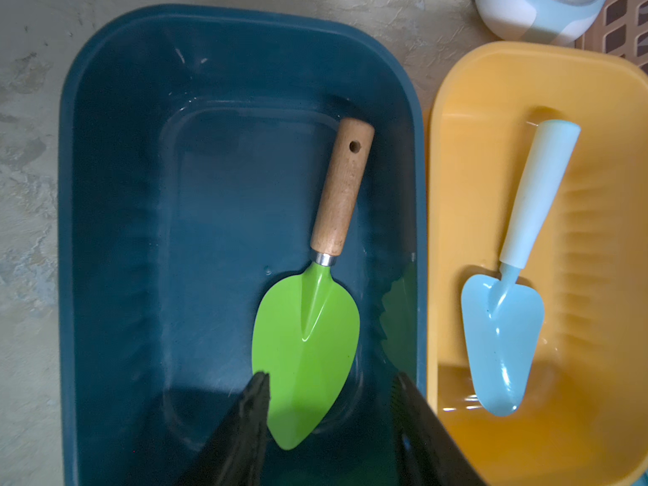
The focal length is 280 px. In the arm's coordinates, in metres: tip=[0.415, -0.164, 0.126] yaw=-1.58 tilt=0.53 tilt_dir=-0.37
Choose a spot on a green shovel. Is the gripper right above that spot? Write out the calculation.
Green shovel: at (306, 323)
Going straight down, the gripper lands at: (308, 312)
Gap right in the image: about -0.001 m
Gap up in the image: about -0.008 m
Image right, in the arm's axes = (cos(yaw), sin(yaw)) = (cos(-1.58), sin(-1.58)) = (-0.009, -1.000)
Image up, in the arm's axes = (-sin(yaw), cos(yaw)) = (1.000, -0.009)
Move = gap right * image right + gap up * image up = -0.001 * (-0.009, -1.000) + (-0.008) * (1.000, -0.009) = (-0.008, 0.001) m
Goal = tip + move = (0.415, -0.164) + (-0.008, 0.001) = (0.407, -0.163) m
Length of the move = sqrt((-0.008)^2 + 0.001^2) = 0.008 m
Lined up (within 0.02 m)? 0.008 < 0.02, so yes
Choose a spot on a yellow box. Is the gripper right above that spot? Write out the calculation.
Yellow box: at (583, 432)
Going straight down, the gripper lands at: (308, 312)
Gap right in the image: about 0.187 m
Gap up in the image: about -0.079 m
Image right, in the arm's axes = (cos(yaw), sin(yaw)) = (cos(-1.58), sin(-1.58)) = (-0.009, -1.000)
Image up, in the arm's axes = (-sin(yaw), cos(yaw)) = (1.000, -0.009)
Move = gap right * image right + gap up * image up = 0.187 * (-0.009, -1.000) + (-0.079) * (1.000, -0.009) = (-0.081, -0.186) m
Goal = tip + move = (0.415, -0.164) + (-0.081, -0.186) = (0.334, -0.350) m
Length of the move = sqrt((-0.081)^2 + (-0.186)^2) = 0.203 m
Lined up (within 0.02 m)? 0.203 >= 0.02, so no
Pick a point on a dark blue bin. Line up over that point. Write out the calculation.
Dark blue bin: at (208, 98)
Going straight down, the gripper lands at: (308, 312)
Gap right in the image: about -0.063 m
Gap up in the image: about 0.128 m
Image right, in the arm's axes = (cos(yaw), sin(yaw)) = (cos(-1.58), sin(-1.58)) = (-0.009, -1.000)
Image up, in the arm's axes = (-sin(yaw), cos(yaw)) = (1.000, -0.009)
Move = gap right * image right + gap up * image up = -0.063 * (-0.009, -1.000) + 0.128 * (1.000, -0.009) = (0.129, 0.062) m
Goal = tip + move = (0.415, -0.164) + (0.129, 0.062) = (0.544, -0.102) m
Length of the move = sqrt(0.129^2 + 0.062^2) = 0.143 m
Lined up already (within 0.02 m)? 0.143 >= 0.02, so no
